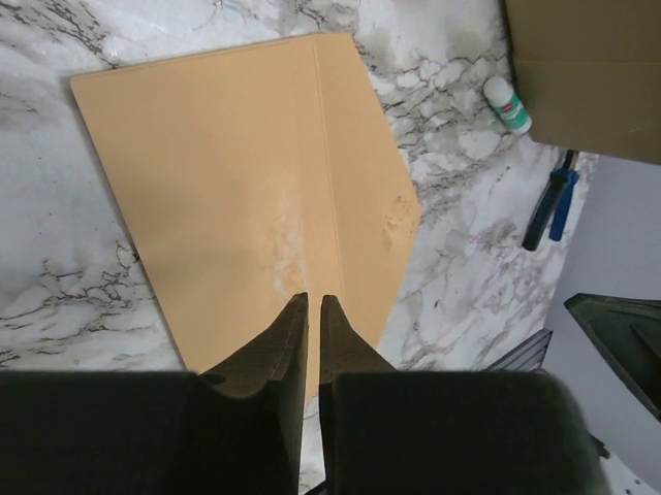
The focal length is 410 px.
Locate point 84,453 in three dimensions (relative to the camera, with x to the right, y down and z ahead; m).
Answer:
(-0.018, 0.015, 0.029)

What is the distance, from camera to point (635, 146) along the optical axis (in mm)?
327

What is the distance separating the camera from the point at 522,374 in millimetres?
33

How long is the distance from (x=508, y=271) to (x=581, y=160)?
0.23 metres

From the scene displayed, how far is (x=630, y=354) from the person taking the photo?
0.25m

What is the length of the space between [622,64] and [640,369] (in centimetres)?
20.5

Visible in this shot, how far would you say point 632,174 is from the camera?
65.8 cm

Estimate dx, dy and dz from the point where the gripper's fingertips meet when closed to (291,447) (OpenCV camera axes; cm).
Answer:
(-0.3, 2.7, -5.5)

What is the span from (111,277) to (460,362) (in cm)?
42.2

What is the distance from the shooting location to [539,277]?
63.0 centimetres

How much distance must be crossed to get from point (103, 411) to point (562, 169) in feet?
1.91

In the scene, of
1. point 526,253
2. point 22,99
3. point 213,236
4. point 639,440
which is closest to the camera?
point 22,99

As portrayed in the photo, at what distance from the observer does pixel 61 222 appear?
143 millimetres

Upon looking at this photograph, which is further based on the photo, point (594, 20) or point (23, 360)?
point (594, 20)

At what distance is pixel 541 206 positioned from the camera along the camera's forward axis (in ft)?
1.67

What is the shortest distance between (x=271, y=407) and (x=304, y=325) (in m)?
0.06

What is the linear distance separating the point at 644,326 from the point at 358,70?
0.750ft

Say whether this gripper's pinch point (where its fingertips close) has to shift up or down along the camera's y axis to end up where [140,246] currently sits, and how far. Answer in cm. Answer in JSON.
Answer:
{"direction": "up", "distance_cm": 2.1}

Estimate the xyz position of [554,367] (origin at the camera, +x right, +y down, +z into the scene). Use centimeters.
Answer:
(42.9, 22.5, 78.2)

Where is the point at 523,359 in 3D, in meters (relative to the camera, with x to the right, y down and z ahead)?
(0.330, 0.187, 0.701)

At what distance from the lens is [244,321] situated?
0.716 ft

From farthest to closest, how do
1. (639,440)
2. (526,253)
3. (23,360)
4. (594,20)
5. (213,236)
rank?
(639,440) → (526,253) → (594,20) → (213,236) → (23,360)

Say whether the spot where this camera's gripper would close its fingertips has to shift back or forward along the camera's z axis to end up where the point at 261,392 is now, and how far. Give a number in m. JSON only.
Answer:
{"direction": "back", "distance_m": 0.086}

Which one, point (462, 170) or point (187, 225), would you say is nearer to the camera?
point (187, 225)

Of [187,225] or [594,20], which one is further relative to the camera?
[594,20]

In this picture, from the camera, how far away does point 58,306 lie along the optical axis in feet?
0.49

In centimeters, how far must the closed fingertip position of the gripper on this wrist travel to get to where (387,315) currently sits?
18.3
